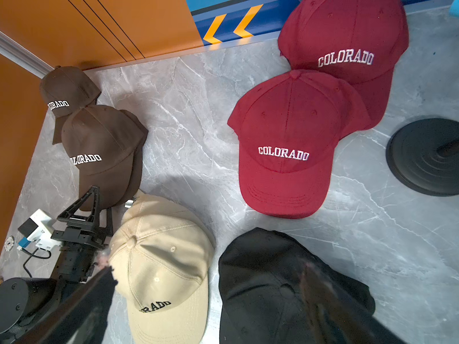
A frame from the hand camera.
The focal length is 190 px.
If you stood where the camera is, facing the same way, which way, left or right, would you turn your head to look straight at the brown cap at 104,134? left
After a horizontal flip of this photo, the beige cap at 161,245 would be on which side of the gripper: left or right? right
